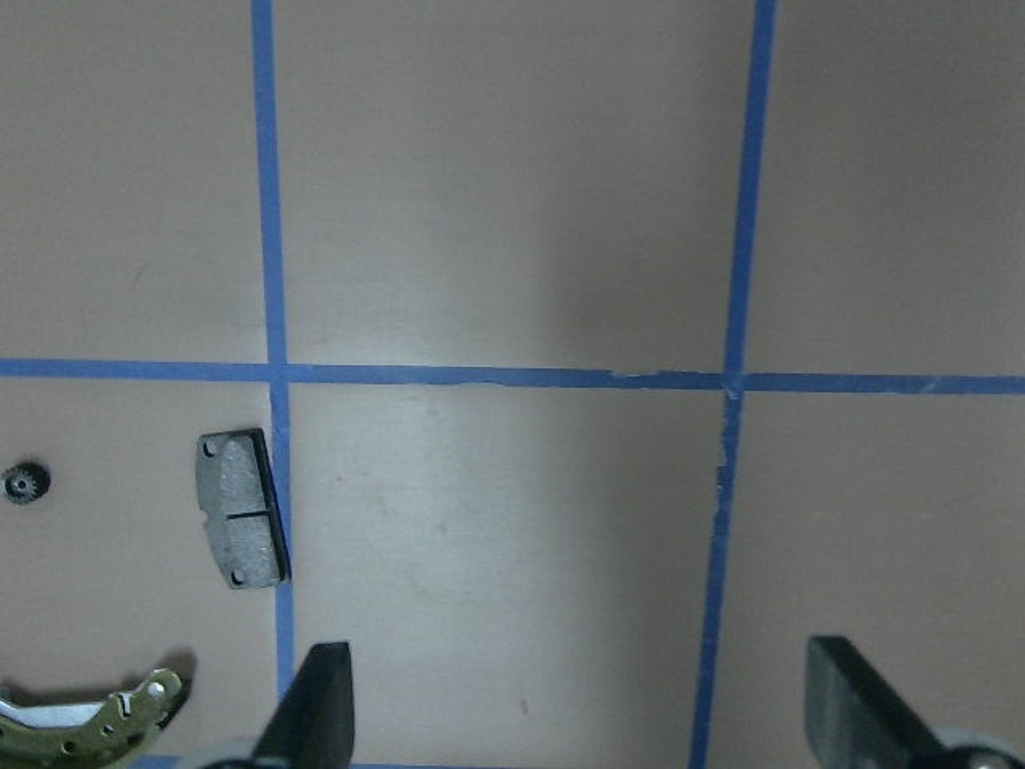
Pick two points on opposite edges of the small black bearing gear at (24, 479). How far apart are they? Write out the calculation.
Real size ~ 2.1 cm
Edges: (17, 465), (35, 501)
Apparent size = sqrt((35 - 17)**2 + (501 - 465)**2) = 40 px
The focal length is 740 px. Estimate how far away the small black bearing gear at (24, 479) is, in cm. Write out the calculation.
Depth = focal length * real size / apparent size = 740 * 2.1 / 40 = 38.9 cm
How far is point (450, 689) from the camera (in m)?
0.43
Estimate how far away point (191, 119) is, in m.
0.37
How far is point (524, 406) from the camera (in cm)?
39.5
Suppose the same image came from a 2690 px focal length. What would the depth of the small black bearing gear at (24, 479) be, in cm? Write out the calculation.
Depth = focal length * real size / apparent size = 2690 * 2.1 / 40 = 141.2 cm
